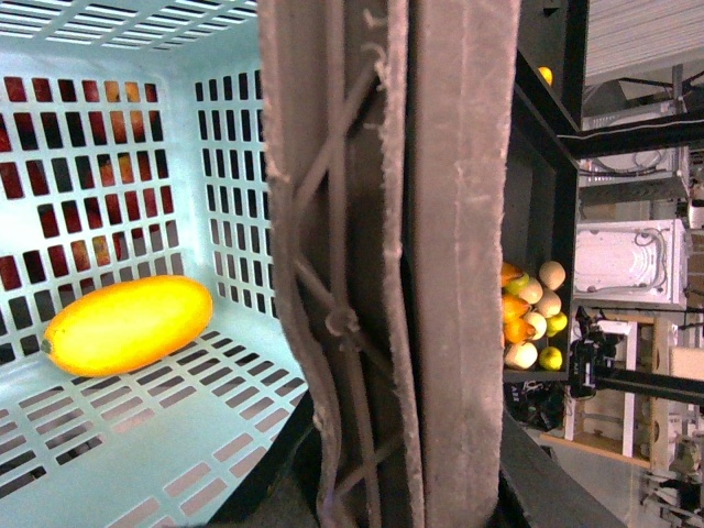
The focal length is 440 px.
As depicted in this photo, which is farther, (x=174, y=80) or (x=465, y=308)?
(x=174, y=80)

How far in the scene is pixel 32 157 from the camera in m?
0.264

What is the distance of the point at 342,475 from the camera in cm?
7.4

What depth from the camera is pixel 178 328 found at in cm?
30.6

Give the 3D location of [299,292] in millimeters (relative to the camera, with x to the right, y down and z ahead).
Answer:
(-9, 4, 76)

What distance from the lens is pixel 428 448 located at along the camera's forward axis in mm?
69

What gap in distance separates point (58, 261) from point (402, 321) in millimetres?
297

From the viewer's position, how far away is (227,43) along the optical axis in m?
0.279

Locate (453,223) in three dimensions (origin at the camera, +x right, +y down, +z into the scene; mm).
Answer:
(17, -8, 72)

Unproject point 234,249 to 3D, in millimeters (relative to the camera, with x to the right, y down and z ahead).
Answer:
(-91, -16, 343)

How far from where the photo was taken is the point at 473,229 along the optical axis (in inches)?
2.85

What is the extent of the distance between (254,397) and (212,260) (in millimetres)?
128

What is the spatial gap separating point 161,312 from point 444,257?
0.877 feet

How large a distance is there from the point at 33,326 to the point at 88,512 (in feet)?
0.441

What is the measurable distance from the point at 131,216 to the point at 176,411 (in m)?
0.144

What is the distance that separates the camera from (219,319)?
365mm

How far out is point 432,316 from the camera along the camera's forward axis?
7.2cm

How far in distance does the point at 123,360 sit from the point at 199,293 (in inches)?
2.64

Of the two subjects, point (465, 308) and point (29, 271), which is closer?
point (465, 308)

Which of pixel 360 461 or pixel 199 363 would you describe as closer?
pixel 360 461

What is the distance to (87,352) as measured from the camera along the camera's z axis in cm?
27.0
